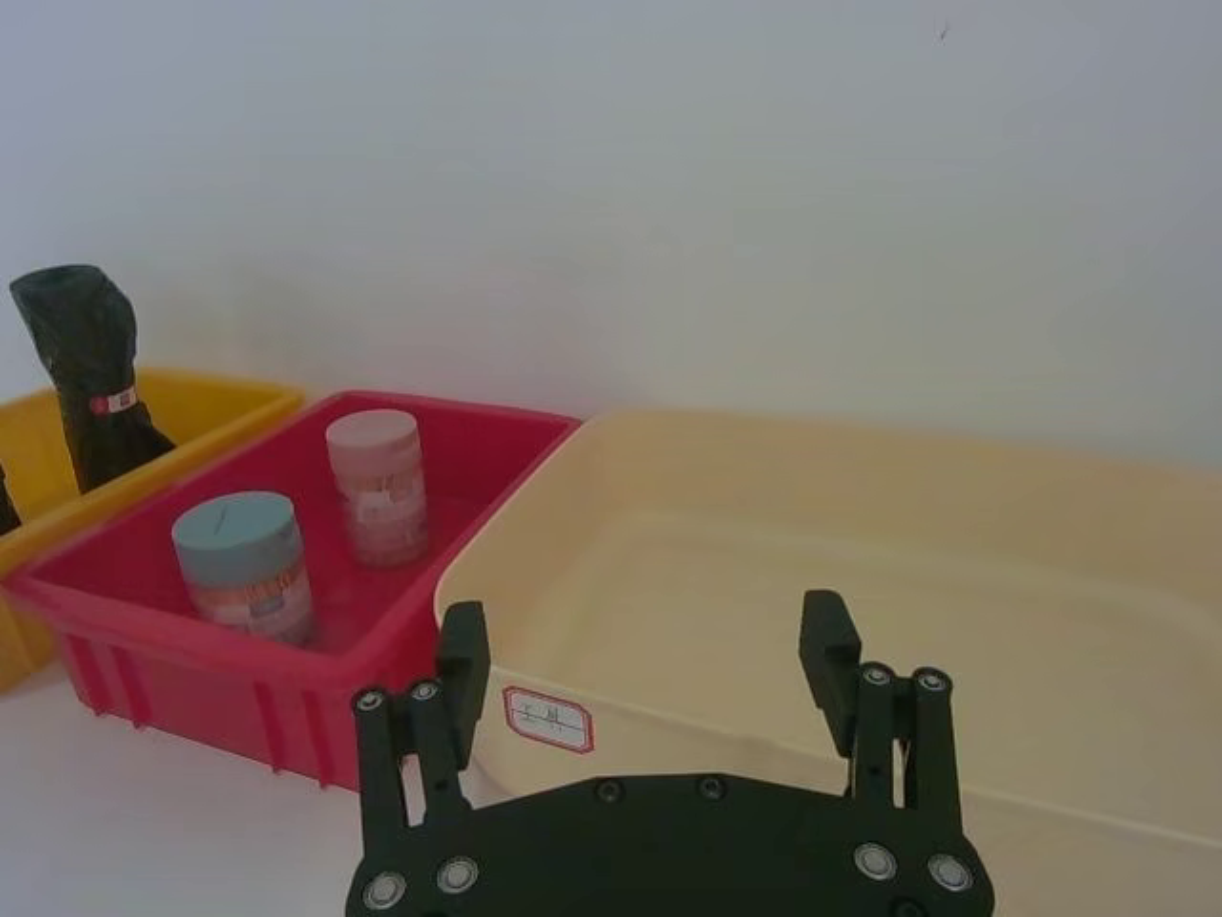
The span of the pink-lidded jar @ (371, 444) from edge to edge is 1.7 inches.
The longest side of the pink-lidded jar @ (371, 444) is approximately 3.5 inches.
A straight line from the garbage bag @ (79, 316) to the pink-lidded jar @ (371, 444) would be 6.8 inches long.
